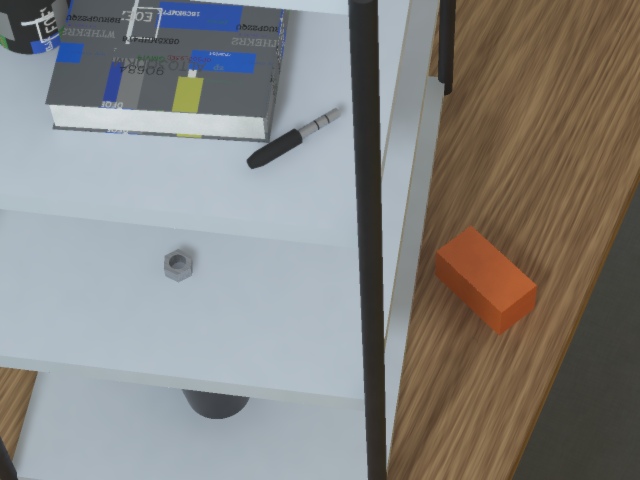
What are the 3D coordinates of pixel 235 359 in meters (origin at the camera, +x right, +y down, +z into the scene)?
(-0.059, 0.083, 1.139)

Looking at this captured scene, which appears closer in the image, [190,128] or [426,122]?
[190,128]

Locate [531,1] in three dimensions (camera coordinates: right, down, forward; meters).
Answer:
(0.206, -0.232, 1.600)

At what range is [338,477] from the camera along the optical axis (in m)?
1.311

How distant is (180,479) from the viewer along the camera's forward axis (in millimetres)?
1316

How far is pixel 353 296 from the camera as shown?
3.816 feet

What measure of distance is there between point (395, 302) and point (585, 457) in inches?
36.26

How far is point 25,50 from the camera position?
3.347 ft

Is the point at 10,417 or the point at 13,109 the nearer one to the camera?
the point at 13,109

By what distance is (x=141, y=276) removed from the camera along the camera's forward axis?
1.180m

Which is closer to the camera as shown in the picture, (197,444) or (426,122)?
(197,444)

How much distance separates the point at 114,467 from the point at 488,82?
1.687ft

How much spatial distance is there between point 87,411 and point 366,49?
2.099 feet

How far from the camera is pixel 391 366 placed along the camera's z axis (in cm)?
136.5

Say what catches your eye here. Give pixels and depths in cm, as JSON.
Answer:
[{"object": "nut", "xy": [177, 258], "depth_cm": 118.1}, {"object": "block", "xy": [485, 280], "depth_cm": 138.2}]

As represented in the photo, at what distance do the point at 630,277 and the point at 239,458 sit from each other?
1.191 m

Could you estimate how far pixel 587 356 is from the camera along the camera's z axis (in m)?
2.322

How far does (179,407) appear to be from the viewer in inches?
53.23
